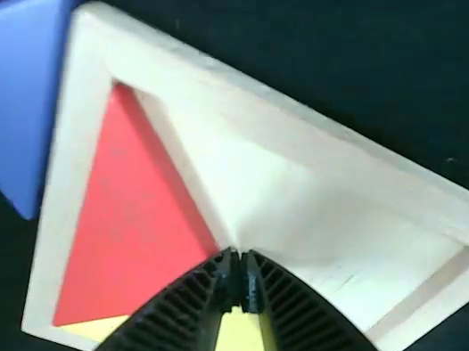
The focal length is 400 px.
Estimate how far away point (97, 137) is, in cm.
10.2
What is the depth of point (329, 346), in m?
0.089
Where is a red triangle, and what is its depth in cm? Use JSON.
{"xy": [142, 232], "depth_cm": 12.4}
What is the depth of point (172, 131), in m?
0.107
